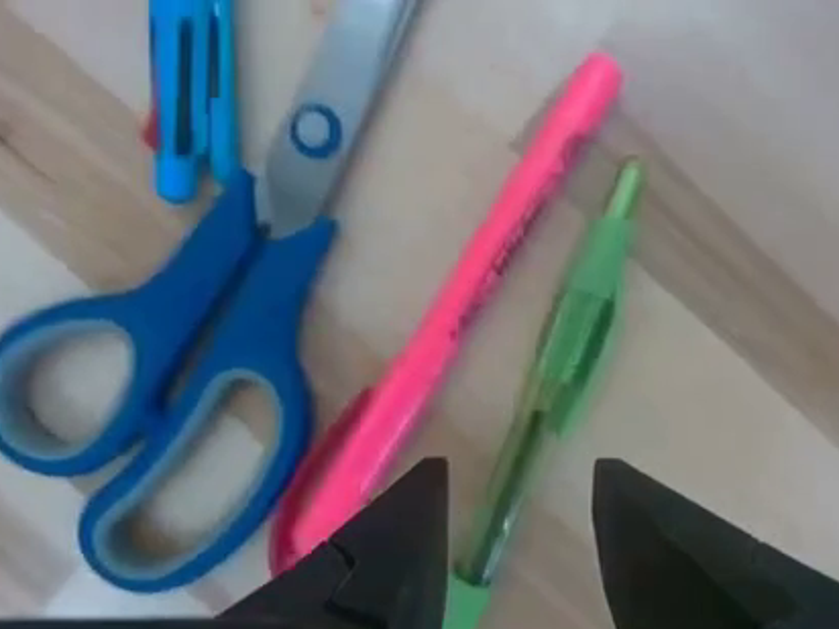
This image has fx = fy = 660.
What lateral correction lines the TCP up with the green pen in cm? right by 1.4
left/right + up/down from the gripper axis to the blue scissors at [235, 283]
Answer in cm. left by 6.1 and up by 2.2
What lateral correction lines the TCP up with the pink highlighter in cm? left by 3.6
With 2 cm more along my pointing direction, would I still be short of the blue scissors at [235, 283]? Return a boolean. true
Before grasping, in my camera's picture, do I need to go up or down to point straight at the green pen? up
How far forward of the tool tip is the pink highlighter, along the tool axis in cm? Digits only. 3.6
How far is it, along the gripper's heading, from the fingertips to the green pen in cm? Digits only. 4.1
